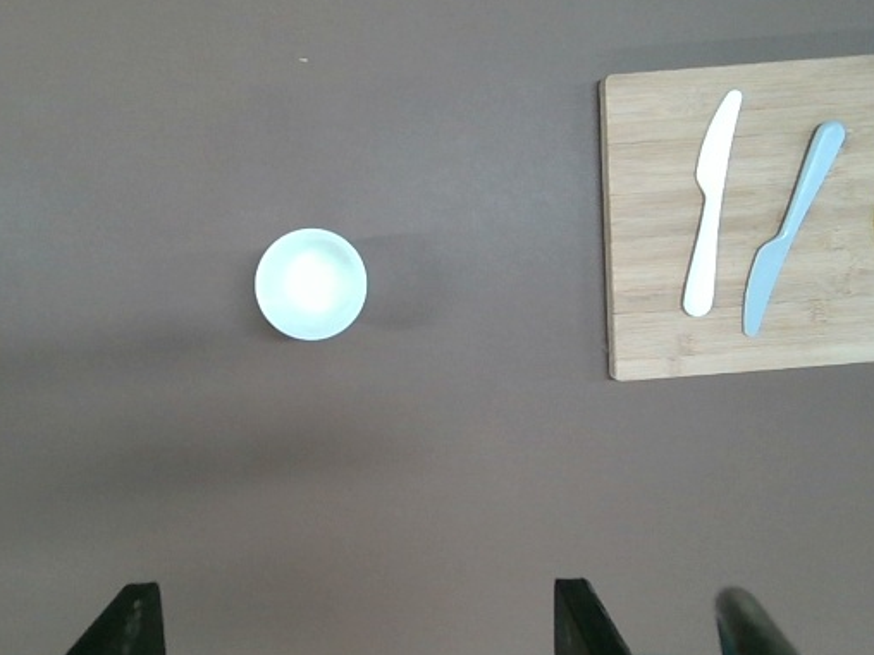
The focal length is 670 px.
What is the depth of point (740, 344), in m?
0.534
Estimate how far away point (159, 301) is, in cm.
53.5
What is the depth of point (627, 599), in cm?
57.6
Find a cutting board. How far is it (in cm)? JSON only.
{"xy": [854, 301], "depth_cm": 53.1}
